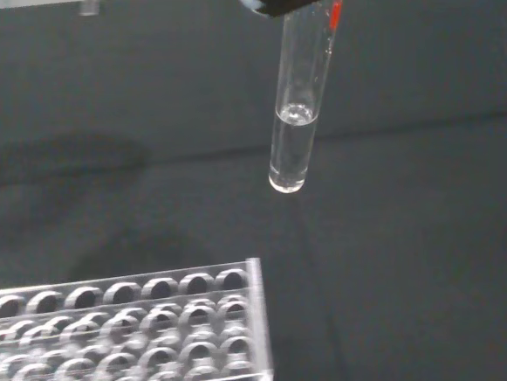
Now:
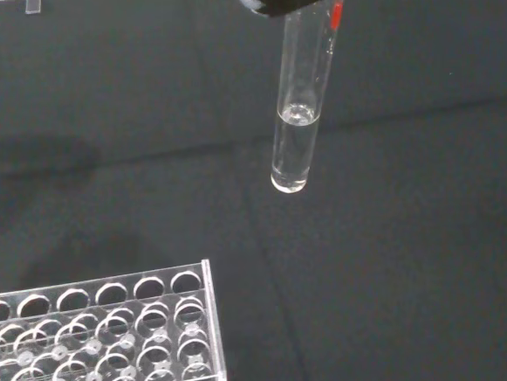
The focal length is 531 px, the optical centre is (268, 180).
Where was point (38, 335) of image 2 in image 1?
[86, 327]
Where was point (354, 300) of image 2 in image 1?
[401, 305]
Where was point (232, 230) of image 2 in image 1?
[277, 230]
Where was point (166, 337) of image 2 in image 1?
[211, 334]
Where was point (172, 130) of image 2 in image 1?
[219, 131]
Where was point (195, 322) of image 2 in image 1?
[240, 321]
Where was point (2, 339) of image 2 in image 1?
[54, 330]
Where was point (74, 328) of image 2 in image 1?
[123, 321]
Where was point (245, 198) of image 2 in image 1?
[290, 199]
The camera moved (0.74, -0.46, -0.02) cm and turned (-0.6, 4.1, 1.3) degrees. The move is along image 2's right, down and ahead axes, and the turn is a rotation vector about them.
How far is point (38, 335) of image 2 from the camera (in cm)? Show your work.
Same point in image 1: (86, 327)
Lens distortion: small
Without the rotation = (86, 327) rotated by (0.6, -4.1, -1.3) degrees = (46, 330)
Disparity in x = 46 - 38 = 8 px, too small to triangulate
Depth ~ 37.7 cm
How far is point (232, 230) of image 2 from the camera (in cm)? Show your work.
Same point in image 1: (277, 230)
Lens distortion: small
Without the rotation = (277, 230) rotated by (0.6, -4.1, -1.3) degrees = (240, 225)
Disparity in x = 240 - 232 = 8 px, too small to triangulate
Depth ~ 47.4 cm
